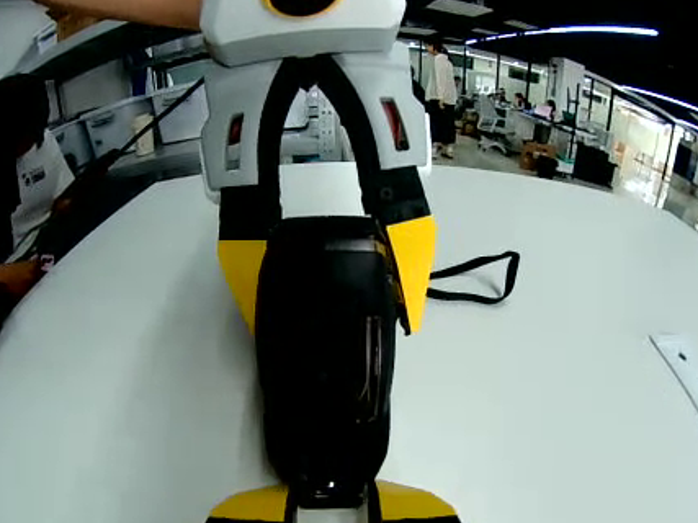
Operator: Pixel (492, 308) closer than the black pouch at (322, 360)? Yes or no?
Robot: No.
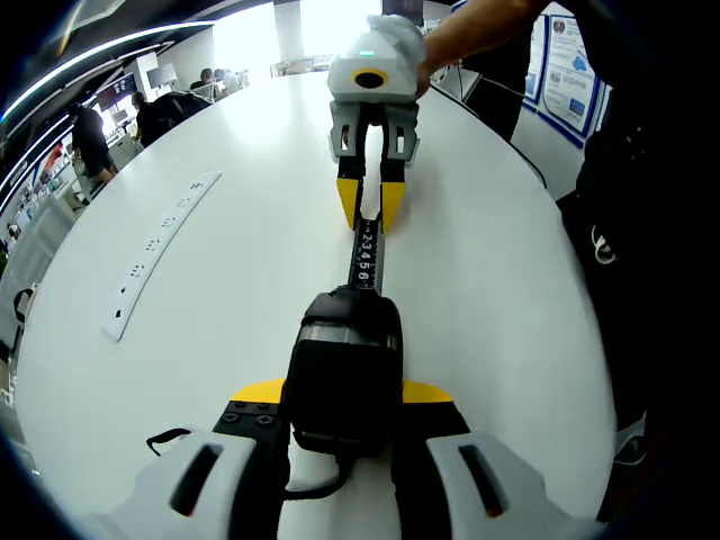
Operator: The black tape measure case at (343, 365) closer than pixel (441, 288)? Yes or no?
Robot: Yes.
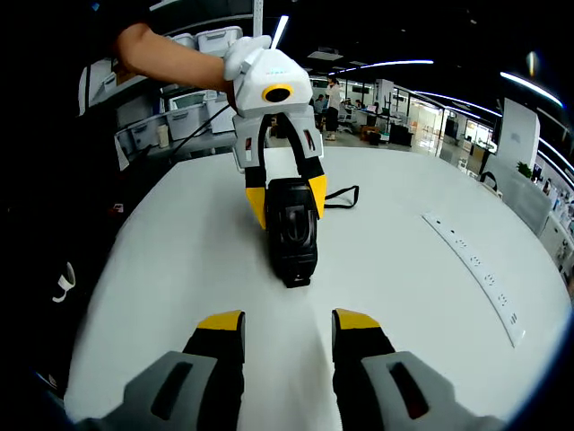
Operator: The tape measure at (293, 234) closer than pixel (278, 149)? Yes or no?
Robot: Yes.
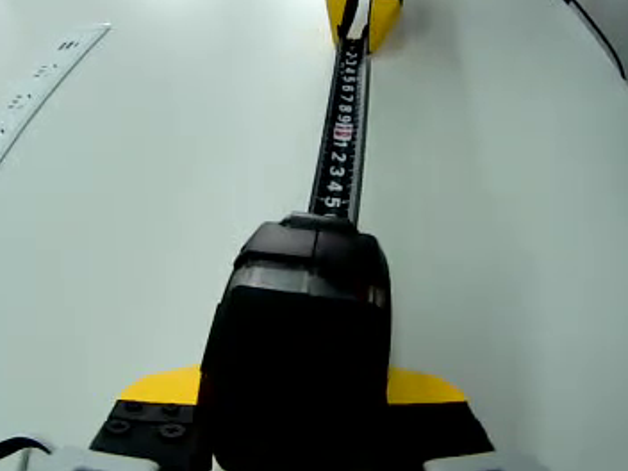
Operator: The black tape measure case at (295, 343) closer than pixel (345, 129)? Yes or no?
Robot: Yes.
